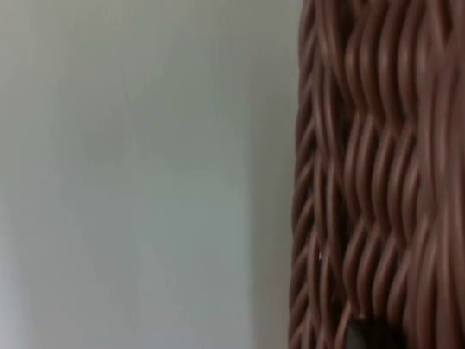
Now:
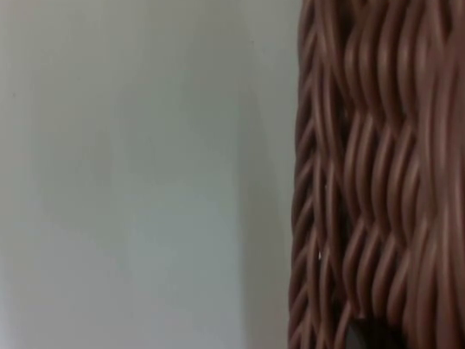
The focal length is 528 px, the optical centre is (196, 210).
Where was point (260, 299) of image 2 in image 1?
[248, 250]
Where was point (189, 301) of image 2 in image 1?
[170, 251]
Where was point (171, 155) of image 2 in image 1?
[147, 95]
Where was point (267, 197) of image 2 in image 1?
[255, 143]
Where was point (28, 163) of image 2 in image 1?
out of view
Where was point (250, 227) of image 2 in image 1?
[236, 175]
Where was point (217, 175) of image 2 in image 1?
[198, 119]
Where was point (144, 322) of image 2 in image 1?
[122, 272]
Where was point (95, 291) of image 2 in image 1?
[68, 239]
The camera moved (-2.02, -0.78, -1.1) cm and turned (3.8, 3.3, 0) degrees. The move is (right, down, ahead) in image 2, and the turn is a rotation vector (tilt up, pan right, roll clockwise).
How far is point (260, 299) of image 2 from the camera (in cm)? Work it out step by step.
Same point in image 1: (248, 250)
Lens distortion: small
Without the rotation = (248, 250) rotated by (-3.8, -3.3, 0) degrees = (218, 285)
Parallax in x = 218 - 260 = -42 px
Pixels from centre = 218 - 196 = 22 px
Depth = (focal length * move right - pixels from centre * move ahead) / parallax = (528 * (-2.02) - 22 * (-1.1)) / (-42) = (-1066.56 - (-24.2)) / (-42) = -1042.36 / (-42) = 24.8 cm
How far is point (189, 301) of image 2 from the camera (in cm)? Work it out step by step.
Same point in image 1: (170, 251)
Lens distortion: small
Without the rotation = (170, 251) rotated by (-3.8, -3.3, 0) degrees = (139, 287)
Parallax in x = 139 - 189 = -50 px
Pixels from centre = 139 - 196 = -57 px
Depth = (focal length * move right - pixels from centre * move ahead) / parallax = (528 * (-2.02) - (-57) * (-1.1)) / (-50) = (-1066.56 - 62.7) / (-50) = -1129.26 / (-50) = 22.6 cm
